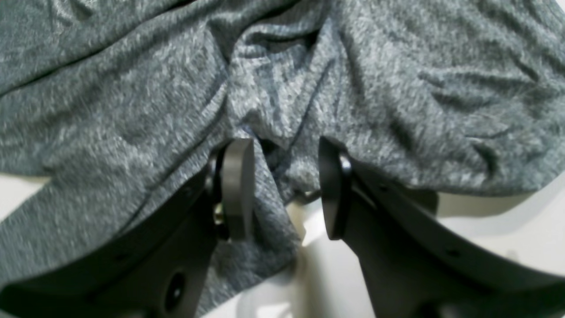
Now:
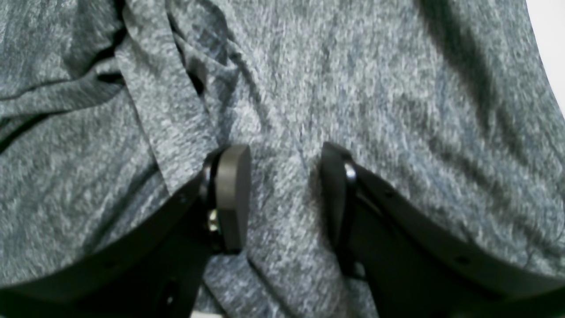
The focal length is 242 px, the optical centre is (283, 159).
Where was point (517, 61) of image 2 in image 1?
out of view
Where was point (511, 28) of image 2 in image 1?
out of view
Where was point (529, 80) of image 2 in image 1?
out of view
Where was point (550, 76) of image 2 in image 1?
out of view
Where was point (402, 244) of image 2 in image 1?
on the gripper
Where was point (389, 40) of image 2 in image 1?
out of view
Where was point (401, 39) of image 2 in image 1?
out of view
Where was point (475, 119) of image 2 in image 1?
out of view
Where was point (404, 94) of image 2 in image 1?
out of view
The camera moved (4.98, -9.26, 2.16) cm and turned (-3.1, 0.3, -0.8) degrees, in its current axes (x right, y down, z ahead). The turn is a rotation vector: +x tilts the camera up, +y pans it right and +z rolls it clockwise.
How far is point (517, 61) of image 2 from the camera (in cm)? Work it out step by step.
In image 1: out of view, so can't triangulate
Estimated depth ≈ 11.6 cm
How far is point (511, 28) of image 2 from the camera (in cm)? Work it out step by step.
In image 1: out of view, so can't triangulate
Estimated depth ≈ 11.9 cm
